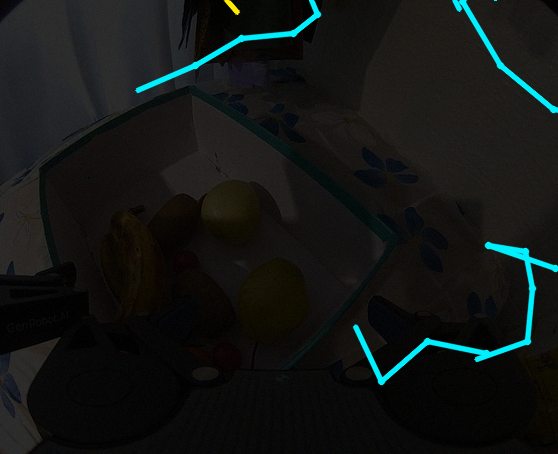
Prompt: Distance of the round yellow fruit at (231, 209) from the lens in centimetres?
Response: About 23.9 centimetres

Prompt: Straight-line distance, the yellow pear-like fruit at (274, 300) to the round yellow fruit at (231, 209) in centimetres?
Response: About 9.5 centimetres

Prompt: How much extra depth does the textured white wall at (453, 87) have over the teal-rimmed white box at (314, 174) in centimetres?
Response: About 5.6 centimetres

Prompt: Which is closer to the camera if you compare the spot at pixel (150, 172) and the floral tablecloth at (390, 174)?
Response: The spot at pixel (150, 172)

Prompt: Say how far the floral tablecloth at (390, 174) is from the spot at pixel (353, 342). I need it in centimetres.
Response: About 25.4 centimetres

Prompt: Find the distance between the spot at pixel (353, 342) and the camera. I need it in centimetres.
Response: About 23.5 centimetres

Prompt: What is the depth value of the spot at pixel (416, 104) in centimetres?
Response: About 33.0 centimetres

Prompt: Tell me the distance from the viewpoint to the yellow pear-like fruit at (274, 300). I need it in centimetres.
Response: About 19.5 centimetres

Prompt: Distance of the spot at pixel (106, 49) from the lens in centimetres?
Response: About 30.7 centimetres

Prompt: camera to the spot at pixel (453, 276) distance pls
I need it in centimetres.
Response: About 28.3 centimetres

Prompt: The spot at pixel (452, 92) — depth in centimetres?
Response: About 26.8 centimetres

